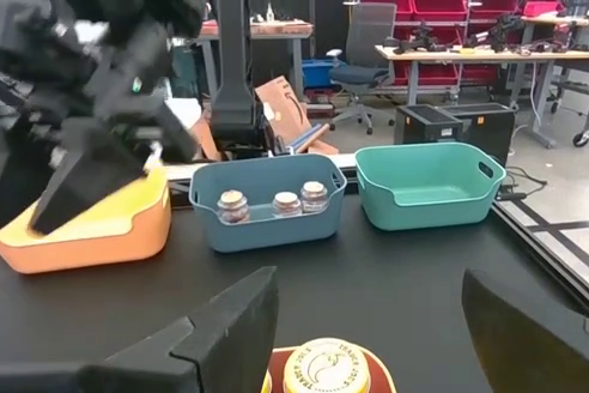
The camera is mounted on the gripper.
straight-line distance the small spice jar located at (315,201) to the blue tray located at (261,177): 110 mm
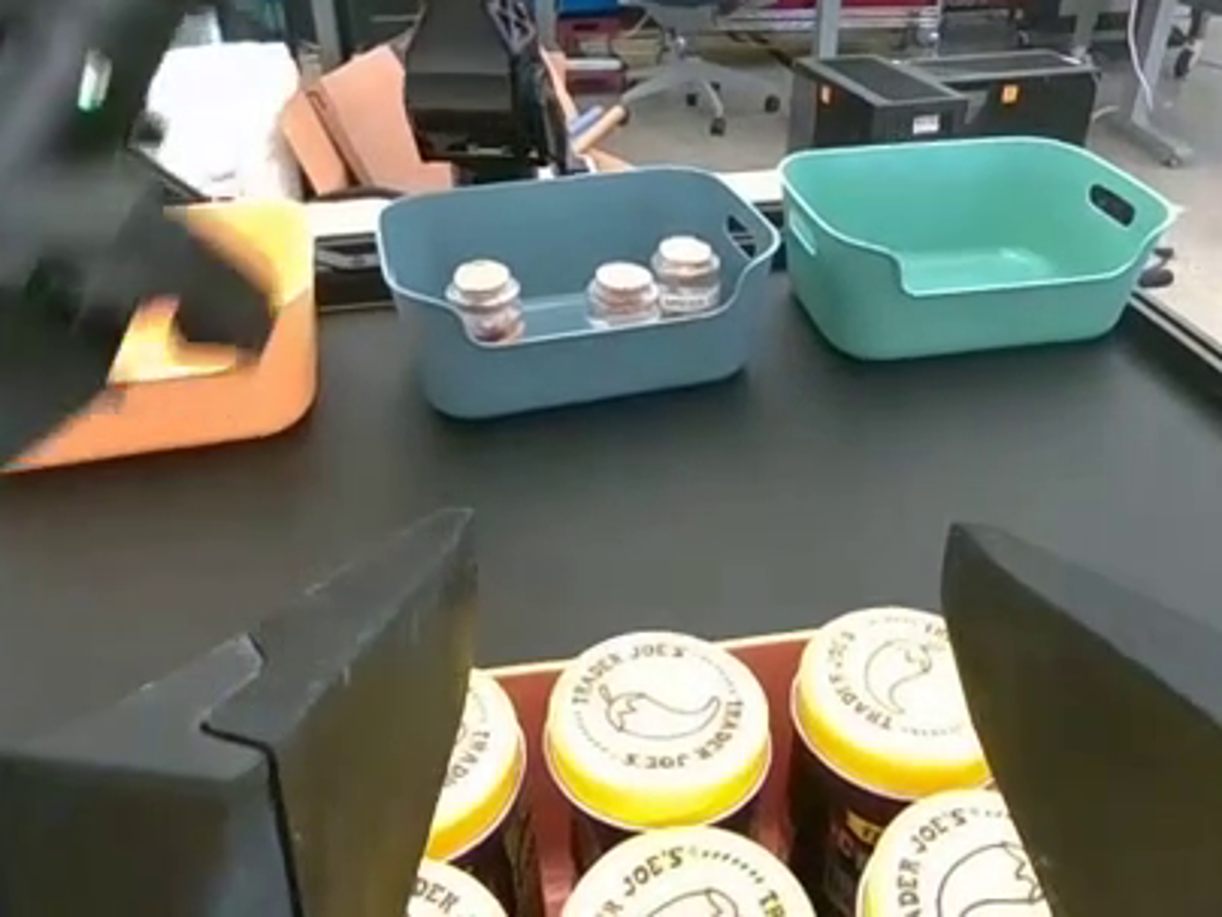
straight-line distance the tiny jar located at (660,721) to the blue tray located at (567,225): 417 mm
